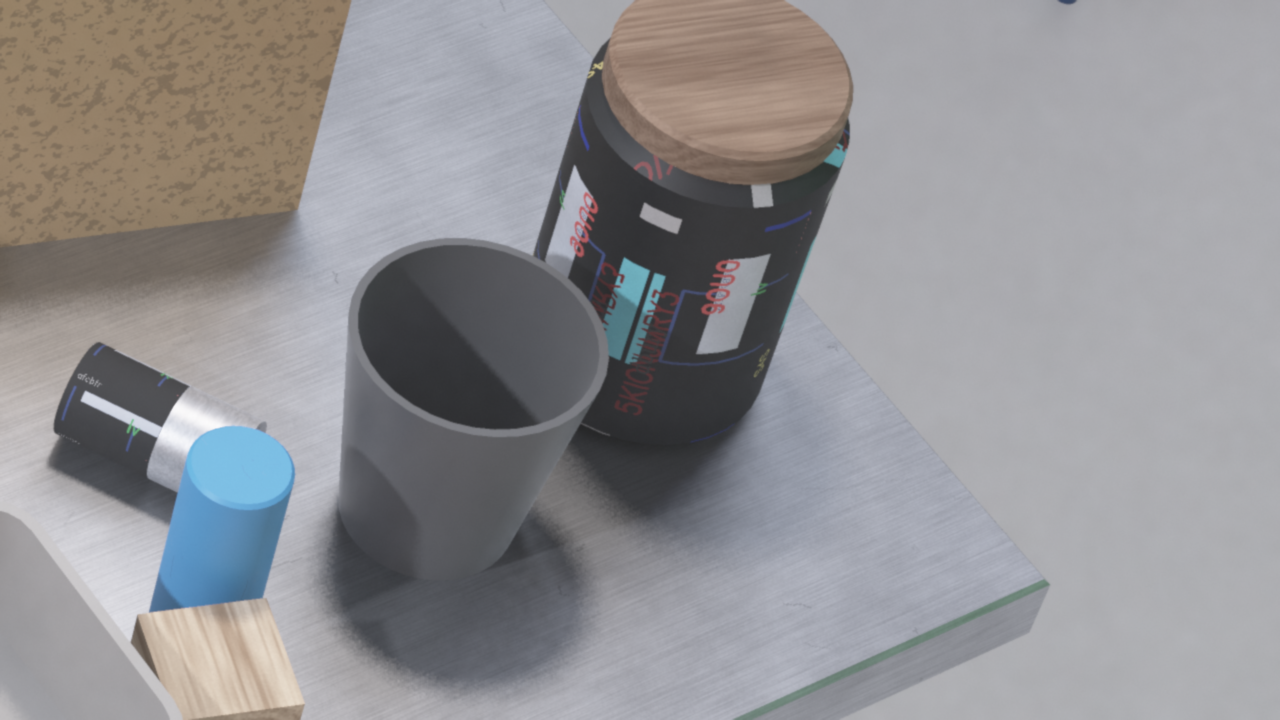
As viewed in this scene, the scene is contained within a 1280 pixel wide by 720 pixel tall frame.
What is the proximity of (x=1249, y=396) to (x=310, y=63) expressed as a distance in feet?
4.163

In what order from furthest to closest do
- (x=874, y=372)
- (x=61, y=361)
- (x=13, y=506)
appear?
(x=874, y=372)
(x=61, y=361)
(x=13, y=506)

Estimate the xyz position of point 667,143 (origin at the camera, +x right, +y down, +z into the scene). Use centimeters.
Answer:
(0.9, -6.9, 165.5)

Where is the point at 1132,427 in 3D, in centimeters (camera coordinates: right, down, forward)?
(27.1, 3.7, 287.9)

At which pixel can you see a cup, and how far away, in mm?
[466, 368], 1709 mm

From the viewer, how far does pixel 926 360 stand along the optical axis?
2.878 meters

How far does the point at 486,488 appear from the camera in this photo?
1650 mm

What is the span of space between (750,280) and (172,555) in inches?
8.38

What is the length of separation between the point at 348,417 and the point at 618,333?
0.337 ft

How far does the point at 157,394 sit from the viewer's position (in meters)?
1.677

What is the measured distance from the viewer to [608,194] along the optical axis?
1.680m

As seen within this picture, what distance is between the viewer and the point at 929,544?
69.04 inches

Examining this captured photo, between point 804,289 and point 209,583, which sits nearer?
point 209,583

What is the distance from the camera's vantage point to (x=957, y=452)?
9.308ft

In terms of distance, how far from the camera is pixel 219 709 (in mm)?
1586

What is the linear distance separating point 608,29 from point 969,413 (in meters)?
0.326

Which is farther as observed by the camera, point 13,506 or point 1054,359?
point 1054,359

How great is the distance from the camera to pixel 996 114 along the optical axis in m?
3.023

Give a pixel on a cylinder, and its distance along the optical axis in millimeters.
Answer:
[225,520], 1597 millimeters
